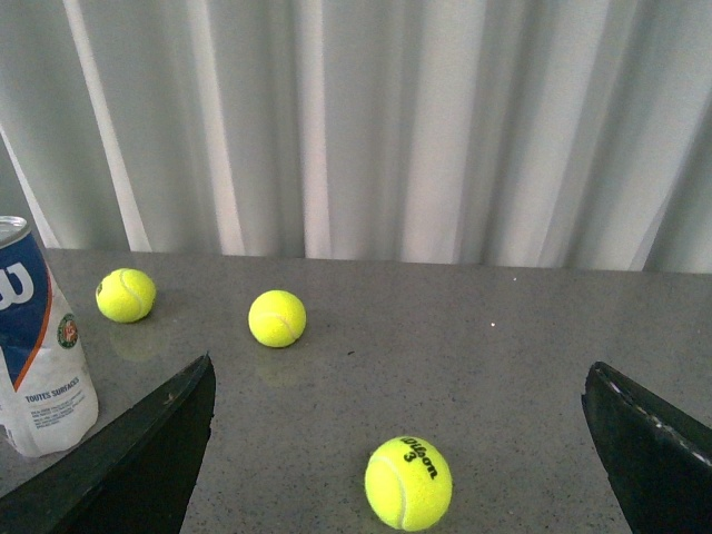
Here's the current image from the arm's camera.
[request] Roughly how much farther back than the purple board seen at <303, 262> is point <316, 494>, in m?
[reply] I can't see the purple board here.
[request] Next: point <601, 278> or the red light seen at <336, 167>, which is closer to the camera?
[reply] I can't tell, because I don't see any red light.
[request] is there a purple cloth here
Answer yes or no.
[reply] no
[request] Tell me how far into the scene point <364, 132> sits, measured from the camera. Give it in m.
[reply] ~0.631 metres
[request] Locate a tennis ball with one point.
[reply] <408, 484>
